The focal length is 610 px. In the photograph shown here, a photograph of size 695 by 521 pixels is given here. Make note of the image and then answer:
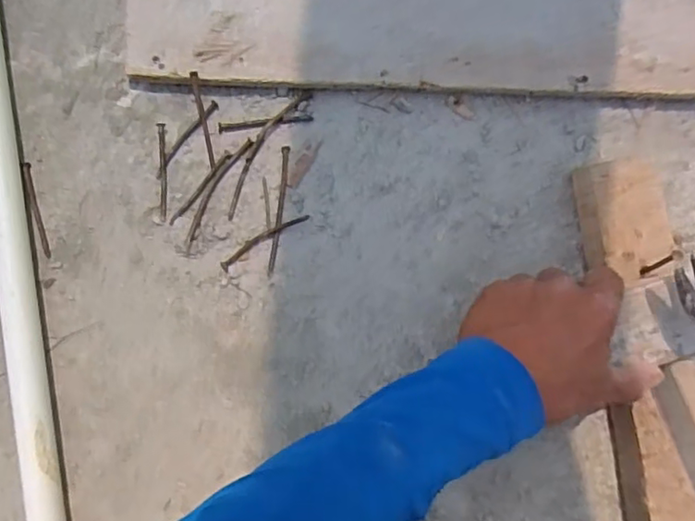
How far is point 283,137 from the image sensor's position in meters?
0.486

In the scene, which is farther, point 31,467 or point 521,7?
point 521,7

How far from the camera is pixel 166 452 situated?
45.8 cm

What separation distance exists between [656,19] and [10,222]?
0.523m

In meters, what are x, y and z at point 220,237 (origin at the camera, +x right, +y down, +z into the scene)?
(-0.099, -0.018, 0.475)

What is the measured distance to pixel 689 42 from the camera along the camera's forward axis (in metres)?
0.507

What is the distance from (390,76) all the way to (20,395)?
36.4 centimetres

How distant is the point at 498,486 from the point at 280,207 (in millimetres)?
274

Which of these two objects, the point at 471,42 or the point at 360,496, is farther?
the point at 471,42

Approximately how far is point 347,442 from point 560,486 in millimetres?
264

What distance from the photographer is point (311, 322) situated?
18.81 inches

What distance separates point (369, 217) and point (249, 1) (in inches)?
7.64

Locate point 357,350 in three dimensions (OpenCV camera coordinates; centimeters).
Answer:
(0.7, 7.0, 47.9)

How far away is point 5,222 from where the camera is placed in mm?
438

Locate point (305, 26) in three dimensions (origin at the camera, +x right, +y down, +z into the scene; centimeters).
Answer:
(-3.3, -18.4, 48.3)

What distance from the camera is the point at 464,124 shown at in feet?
1.643

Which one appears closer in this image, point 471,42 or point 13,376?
point 13,376

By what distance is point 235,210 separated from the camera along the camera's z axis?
479mm

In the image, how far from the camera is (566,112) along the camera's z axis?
0.509 m

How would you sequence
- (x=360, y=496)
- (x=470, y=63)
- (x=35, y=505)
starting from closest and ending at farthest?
(x=360, y=496)
(x=35, y=505)
(x=470, y=63)

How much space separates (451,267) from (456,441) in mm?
192

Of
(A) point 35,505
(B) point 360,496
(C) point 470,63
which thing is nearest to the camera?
(B) point 360,496

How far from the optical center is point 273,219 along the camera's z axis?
48.2 centimetres
